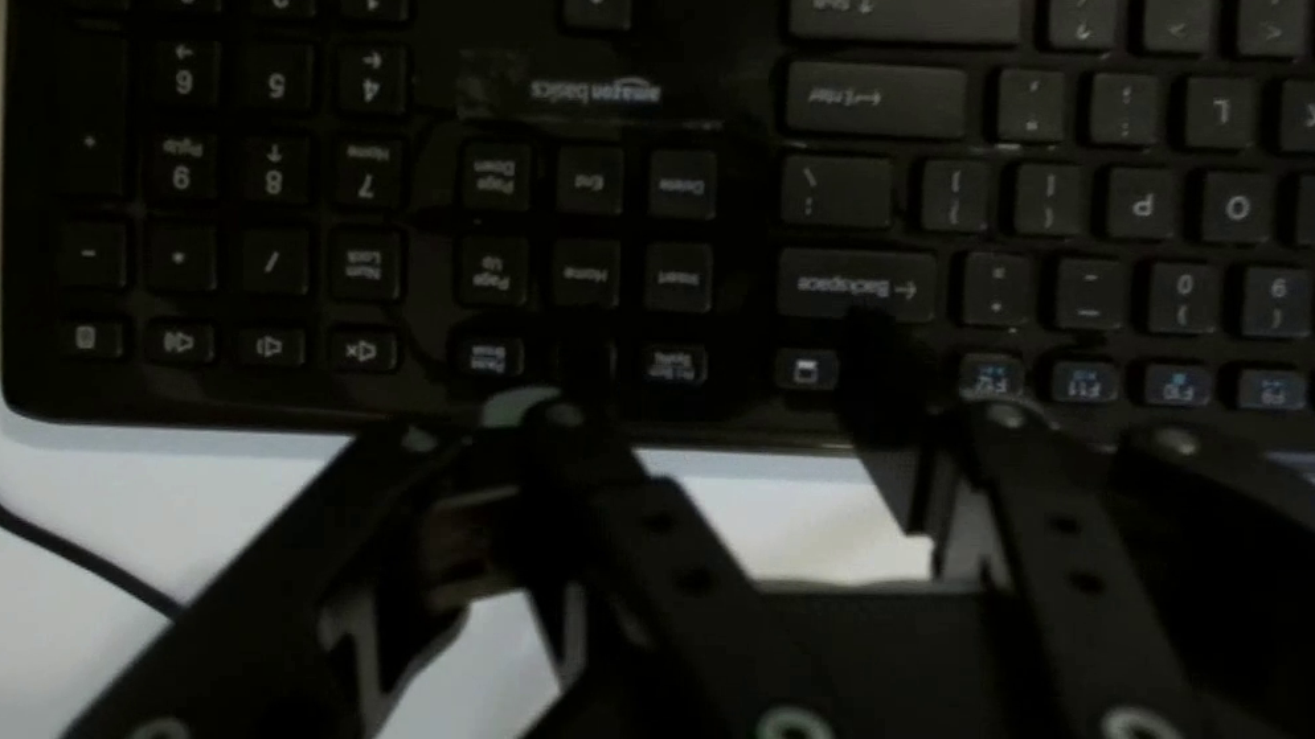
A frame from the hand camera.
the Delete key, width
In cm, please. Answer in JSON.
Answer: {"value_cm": 1.3}
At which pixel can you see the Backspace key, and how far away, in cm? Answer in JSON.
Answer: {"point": [856, 287], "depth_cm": 19.9}
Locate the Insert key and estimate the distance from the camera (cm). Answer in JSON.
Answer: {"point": [679, 278], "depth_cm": 20.0}
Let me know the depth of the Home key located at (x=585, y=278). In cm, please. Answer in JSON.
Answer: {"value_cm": 20.0}
